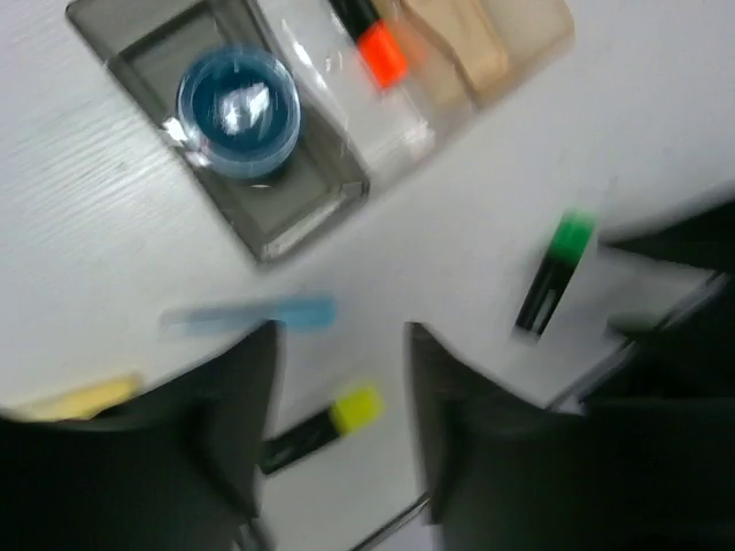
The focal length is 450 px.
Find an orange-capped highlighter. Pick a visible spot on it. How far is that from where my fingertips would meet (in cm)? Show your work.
Where the fingertips would meet: pixel (342, 330), depth ≈ 14.9 cm
Orange-capped highlighter: pixel (361, 20), depth ≈ 28.9 cm
Forward = object depth − fingertip depth = 28.9 − 14.9 = 14.0 cm
Right of the fingertips ≈ 0.7 cm
Down from the fingertips ≈ -18.5 cm
Straight-line distance = √(forward² + right² + down²) = √(14.0² + 0.7² + (-18.5)²) = 23.2 cm
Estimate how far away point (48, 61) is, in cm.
27.1
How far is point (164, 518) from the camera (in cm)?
6.8
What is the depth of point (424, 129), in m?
0.330
